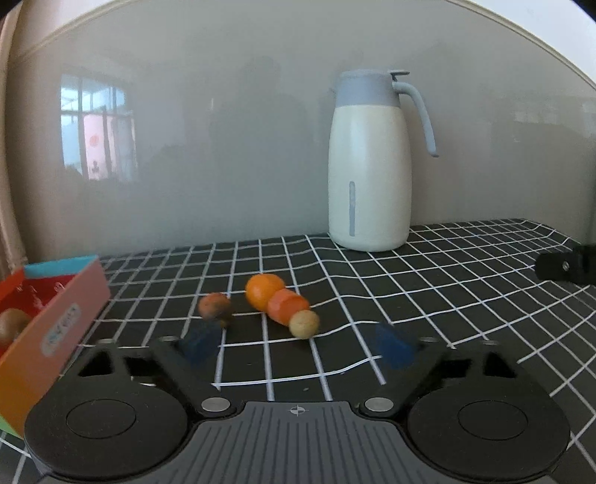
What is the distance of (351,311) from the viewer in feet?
0.829

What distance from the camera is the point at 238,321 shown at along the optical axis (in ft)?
0.832

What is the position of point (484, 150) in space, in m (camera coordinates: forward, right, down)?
(0.467, 0.400, -0.231)

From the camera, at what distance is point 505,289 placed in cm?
26.5

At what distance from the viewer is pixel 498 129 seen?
45.2cm

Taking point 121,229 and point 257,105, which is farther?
point 121,229

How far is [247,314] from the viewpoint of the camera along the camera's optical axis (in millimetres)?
265

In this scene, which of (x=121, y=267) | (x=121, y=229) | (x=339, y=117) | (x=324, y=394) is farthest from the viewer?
(x=121, y=229)

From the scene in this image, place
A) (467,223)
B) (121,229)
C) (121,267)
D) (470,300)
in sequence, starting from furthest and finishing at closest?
1. (467,223)
2. (121,229)
3. (121,267)
4. (470,300)

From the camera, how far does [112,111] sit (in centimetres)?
36.8

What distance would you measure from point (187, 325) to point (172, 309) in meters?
0.040

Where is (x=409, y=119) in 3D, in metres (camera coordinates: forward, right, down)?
(0.434, 0.203, -0.252)

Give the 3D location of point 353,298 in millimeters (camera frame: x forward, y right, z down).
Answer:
(273, 55, 41)

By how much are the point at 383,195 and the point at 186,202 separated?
1.045 feet

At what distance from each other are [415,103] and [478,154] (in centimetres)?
28.3

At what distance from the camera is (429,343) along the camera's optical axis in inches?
3.68

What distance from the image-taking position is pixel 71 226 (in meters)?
0.427

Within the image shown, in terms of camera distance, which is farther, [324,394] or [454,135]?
[454,135]

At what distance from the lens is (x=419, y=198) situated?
0.490 m

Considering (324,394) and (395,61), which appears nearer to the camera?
(324,394)

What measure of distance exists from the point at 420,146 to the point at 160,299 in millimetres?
490

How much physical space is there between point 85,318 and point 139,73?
0.414 m

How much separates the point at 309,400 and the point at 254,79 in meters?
0.453
